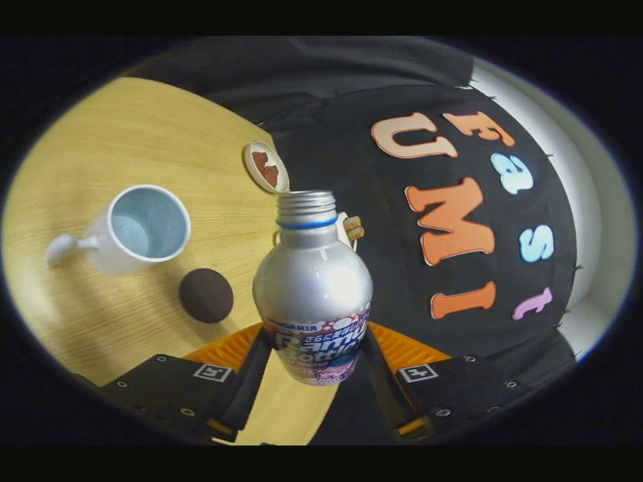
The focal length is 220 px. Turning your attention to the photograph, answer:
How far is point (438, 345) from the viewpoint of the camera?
68.9cm

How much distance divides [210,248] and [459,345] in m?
0.971

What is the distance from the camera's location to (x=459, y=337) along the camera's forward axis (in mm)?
661

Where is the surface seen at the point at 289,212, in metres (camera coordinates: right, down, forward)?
(-0.014, -0.015, 0.096)

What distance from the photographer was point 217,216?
0.373 meters

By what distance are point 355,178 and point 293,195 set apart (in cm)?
79.3

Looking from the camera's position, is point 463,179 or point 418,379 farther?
point 463,179

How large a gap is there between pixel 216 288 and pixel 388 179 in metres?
0.741

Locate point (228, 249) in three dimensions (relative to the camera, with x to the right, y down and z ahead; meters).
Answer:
(-0.172, 0.017, 0.375)

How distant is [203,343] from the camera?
0.754 ft

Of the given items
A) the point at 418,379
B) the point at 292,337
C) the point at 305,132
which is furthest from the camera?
the point at 305,132

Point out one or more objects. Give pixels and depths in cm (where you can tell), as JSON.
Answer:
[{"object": "light wooden table", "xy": [112, 134]}, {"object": "small white dish", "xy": [265, 167], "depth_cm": 61.6}, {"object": "round dark brown coaster", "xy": [205, 296], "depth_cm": 27.6}, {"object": "white cup", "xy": [145, 229], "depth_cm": 17.9}, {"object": "silver metal bottle", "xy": [312, 281], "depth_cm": 9.5}]

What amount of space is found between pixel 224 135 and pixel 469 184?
872 mm

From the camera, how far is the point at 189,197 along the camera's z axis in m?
0.313

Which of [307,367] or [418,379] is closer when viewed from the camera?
[418,379]

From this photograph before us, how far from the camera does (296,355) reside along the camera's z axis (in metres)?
0.110

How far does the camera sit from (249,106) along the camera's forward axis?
797mm

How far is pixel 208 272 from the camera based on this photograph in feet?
0.985
